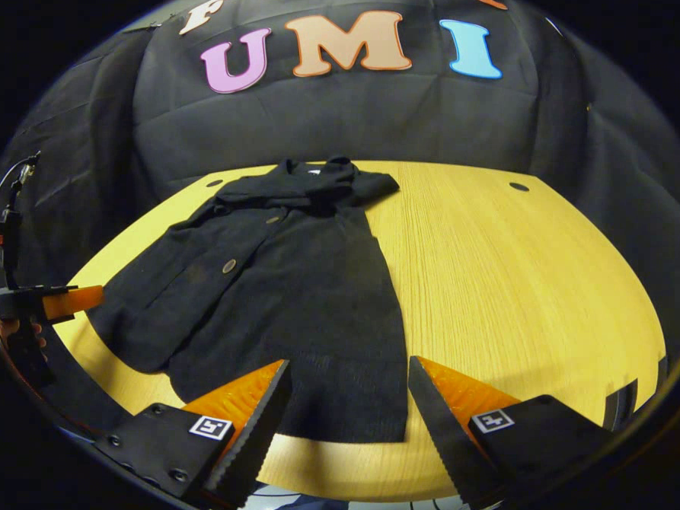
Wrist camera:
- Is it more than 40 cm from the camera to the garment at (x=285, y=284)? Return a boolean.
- False
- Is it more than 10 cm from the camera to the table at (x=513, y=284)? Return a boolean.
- True
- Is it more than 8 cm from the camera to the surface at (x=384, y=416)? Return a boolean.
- True
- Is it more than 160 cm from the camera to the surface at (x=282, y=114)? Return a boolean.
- False
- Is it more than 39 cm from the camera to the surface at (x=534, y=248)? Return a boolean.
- False
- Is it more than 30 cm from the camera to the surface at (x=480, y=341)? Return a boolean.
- False
